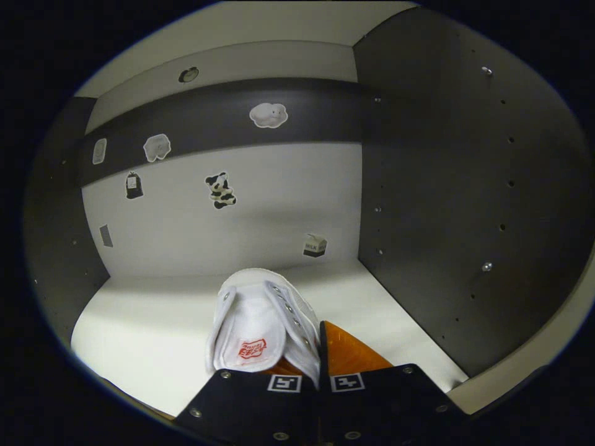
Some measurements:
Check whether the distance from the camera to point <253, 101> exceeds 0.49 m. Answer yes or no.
no
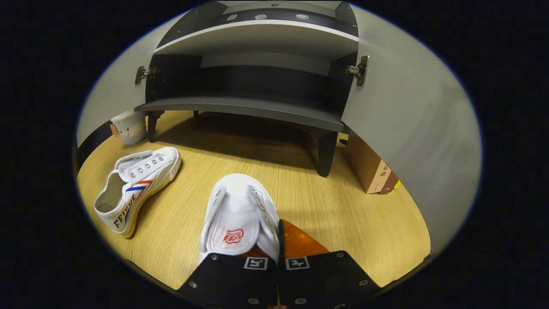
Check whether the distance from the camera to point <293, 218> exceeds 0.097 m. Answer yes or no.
yes
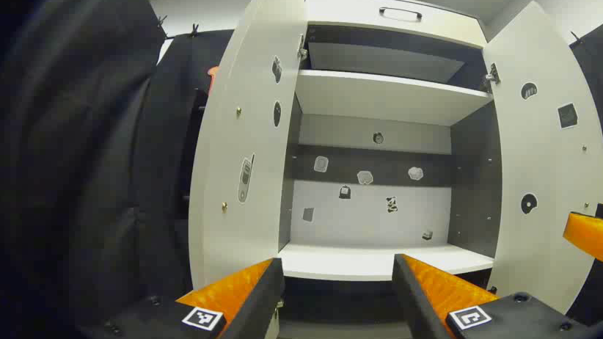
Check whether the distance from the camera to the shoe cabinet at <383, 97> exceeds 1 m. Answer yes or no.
no
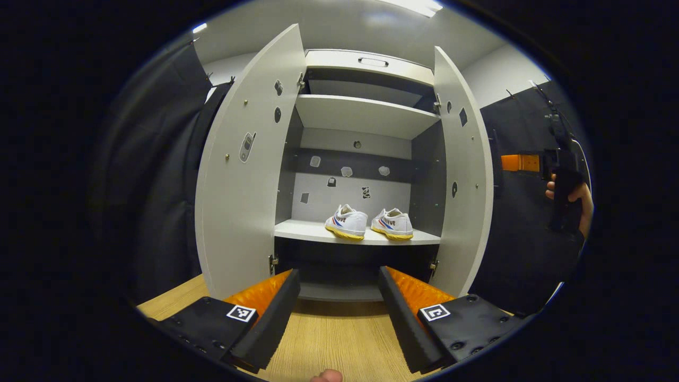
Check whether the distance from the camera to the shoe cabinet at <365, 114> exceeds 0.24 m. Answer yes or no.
yes
